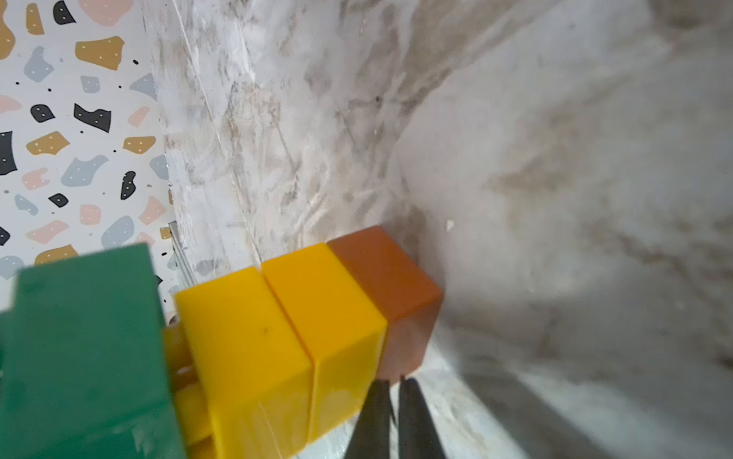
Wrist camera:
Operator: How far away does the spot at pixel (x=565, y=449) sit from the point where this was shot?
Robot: 79 millimetres, roughly.
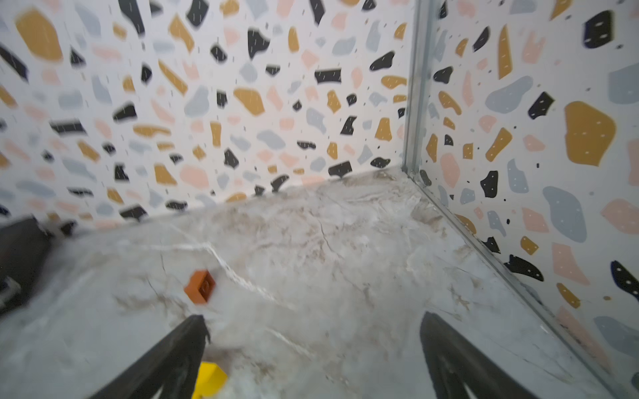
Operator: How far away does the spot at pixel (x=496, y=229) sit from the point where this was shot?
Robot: 347 millimetres, roughly.
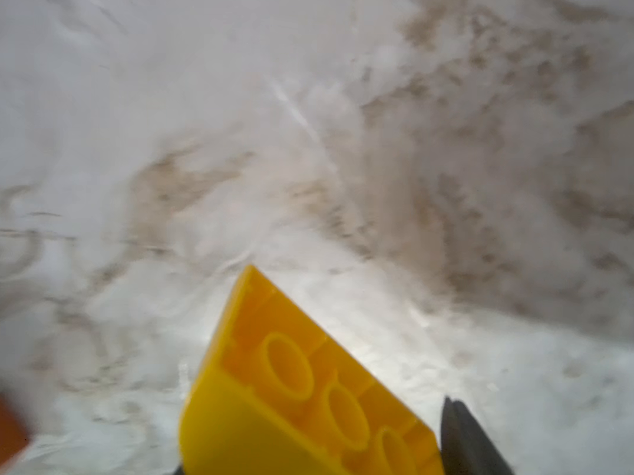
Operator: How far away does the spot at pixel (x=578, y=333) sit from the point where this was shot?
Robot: 109 millimetres, roughly.
